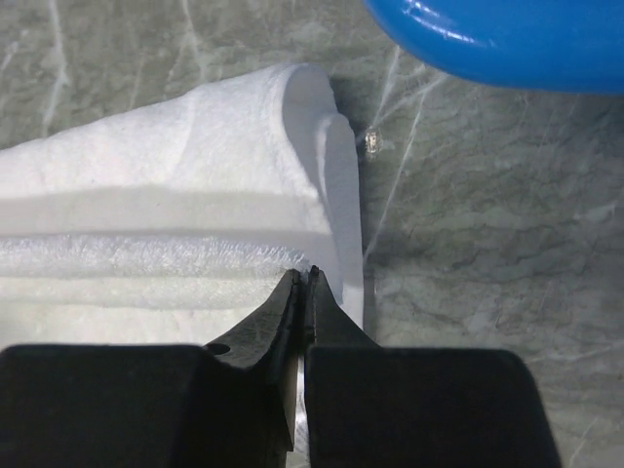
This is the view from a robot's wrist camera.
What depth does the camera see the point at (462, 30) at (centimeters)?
Roughly 7.1 cm from the viewpoint.
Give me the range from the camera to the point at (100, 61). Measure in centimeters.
Close to 25.8 cm.
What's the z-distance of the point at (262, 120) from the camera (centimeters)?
I'd say 17.2 cm.
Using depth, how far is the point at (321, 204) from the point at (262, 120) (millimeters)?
Estimated: 46 mm.
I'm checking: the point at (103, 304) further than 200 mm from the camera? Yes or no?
yes
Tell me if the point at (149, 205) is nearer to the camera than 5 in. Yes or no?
no
